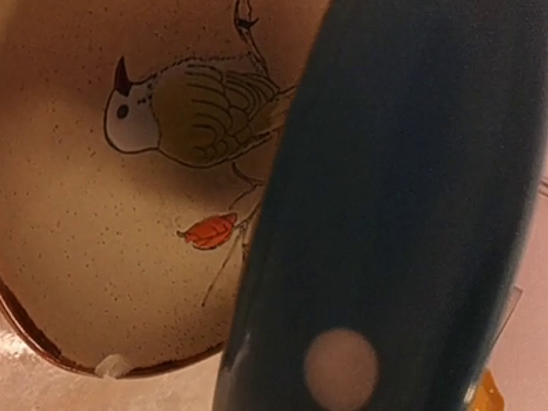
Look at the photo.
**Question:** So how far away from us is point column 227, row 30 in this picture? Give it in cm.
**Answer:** That's 13.6 cm.

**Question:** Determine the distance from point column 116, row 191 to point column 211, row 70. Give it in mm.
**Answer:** roughly 45 mm

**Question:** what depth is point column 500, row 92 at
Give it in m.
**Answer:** That's 0.049 m.

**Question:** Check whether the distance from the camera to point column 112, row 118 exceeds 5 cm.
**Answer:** yes

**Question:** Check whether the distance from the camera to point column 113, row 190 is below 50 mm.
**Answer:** no

